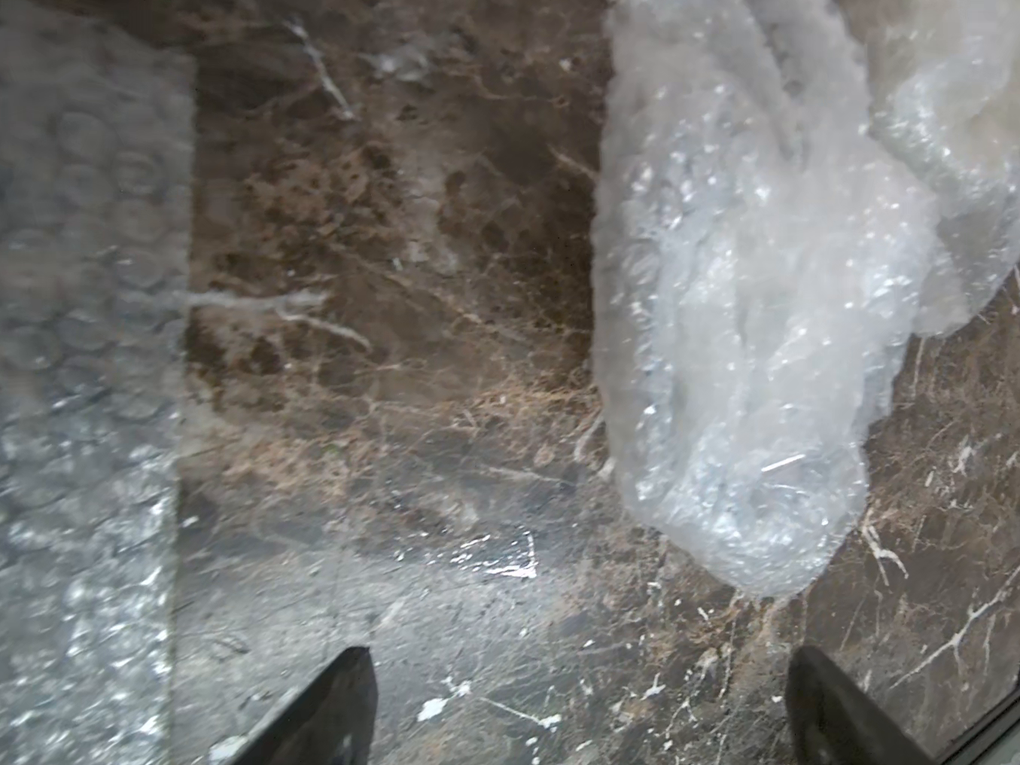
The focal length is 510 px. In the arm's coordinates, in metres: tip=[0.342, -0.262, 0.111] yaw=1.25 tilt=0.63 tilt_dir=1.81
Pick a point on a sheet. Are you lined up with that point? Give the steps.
Sheet: pixel (12, 406)
Going straight down, the gripper lands at: (434, 505)
Error right in the image: about -0.098 m
Error up in the image: about 0.042 m
Image right, in the arm's axes = (cos(yaw), sin(yaw)) = (cos(1.25), sin(1.25)) = (0.315, 0.949)
Image up, in the arm's axes = (-sin(yaw), cos(yaw)) = (-0.949, 0.315)
Move = error right * image right + error up * image up = -0.098 * (0.315, 0.949) + 0.042 * (-0.949, 0.315) = (-0.071, -0.080) m
New position = tip + move = (0.342, -0.262) + (-0.071, -0.080) = (0.271, -0.342) m
Distance to move = sqrt((-0.071)^2 + (-0.080)^2) = 0.107 m
Lined up (within 0.02 m)? 0.107 >= 0.02, so no
